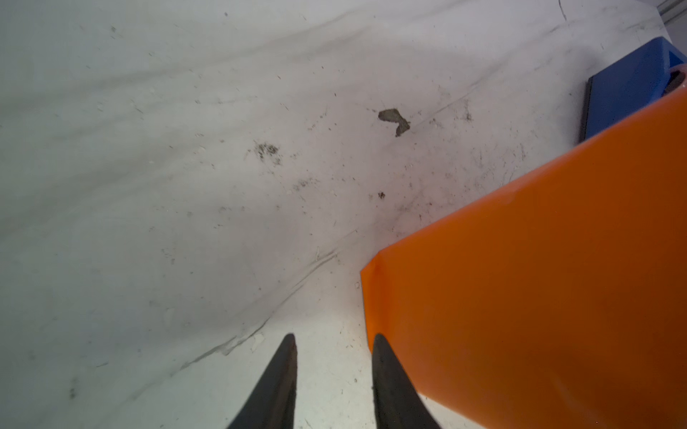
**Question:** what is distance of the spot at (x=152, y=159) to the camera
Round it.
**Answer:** Depth: 17 centimeters.

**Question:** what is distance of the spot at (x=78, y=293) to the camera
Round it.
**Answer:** Depth: 14 centimeters.

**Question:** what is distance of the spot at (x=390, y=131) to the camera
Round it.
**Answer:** Depth: 22 centimeters.

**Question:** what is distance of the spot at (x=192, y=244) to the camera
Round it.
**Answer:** Depth: 16 centimeters.

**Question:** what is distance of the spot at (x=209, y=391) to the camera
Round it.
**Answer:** Depth: 15 centimeters.

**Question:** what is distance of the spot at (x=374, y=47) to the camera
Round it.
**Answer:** Depth: 24 centimeters.

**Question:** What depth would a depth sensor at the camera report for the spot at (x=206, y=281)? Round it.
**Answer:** The camera is 16 centimeters from the spot at (x=206, y=281).

